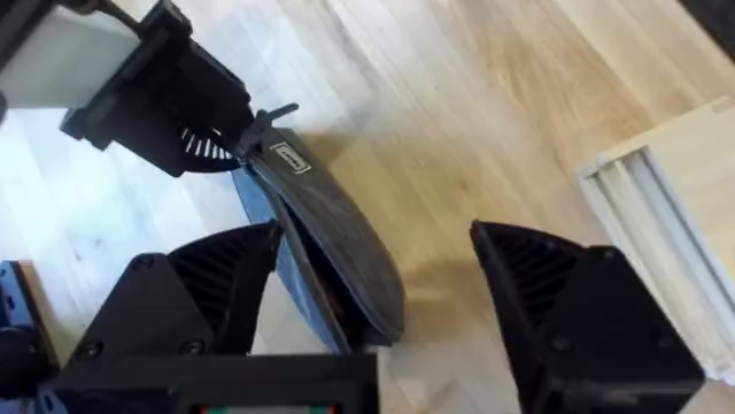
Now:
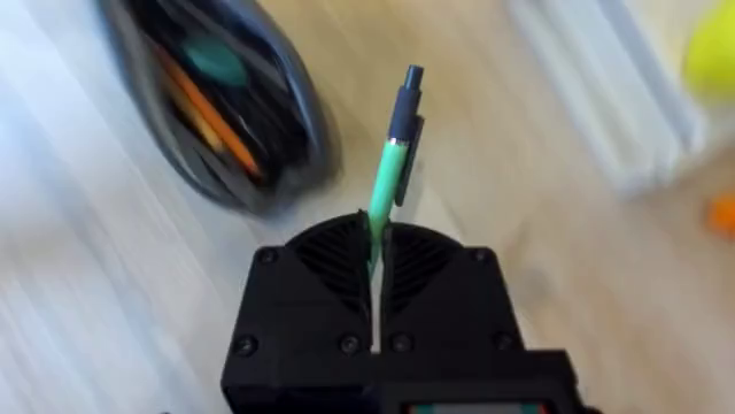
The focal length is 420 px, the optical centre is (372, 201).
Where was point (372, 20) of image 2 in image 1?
[446, 178]
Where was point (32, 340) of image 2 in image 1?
out of view
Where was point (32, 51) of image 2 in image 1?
[169, 198]
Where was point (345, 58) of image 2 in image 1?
[420, 212]
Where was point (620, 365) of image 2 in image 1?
out of view
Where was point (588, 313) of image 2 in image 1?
out of view
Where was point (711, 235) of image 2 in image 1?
out of view
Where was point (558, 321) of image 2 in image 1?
out of view
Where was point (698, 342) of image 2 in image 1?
out of view
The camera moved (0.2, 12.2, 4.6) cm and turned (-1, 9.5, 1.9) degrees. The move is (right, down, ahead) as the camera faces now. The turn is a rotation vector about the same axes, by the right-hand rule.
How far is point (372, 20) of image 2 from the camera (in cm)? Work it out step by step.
Match in image 1: (446, 178)
Lens distortion: small
With the camera's turn undone = (446, 178) rotated by (1, -9.5, -1.9) degrees = (375, 170)
Shift in y = 170 - 20 = 150 px
Pixels from centre = 170 - 201 = -31 px
Depth = (focal length * move down - pixels from centre * move ahead) / shift = (420 * 12.2 - (-31) * 4.6) / 150 = (5124 - (-142.6)) / 150 = 5266.6 / 150 = 35.1 cm
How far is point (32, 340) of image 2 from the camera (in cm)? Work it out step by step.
Match in image 1: out of view, so can't triangulate
Estimated depth ≈ 31.7 cm
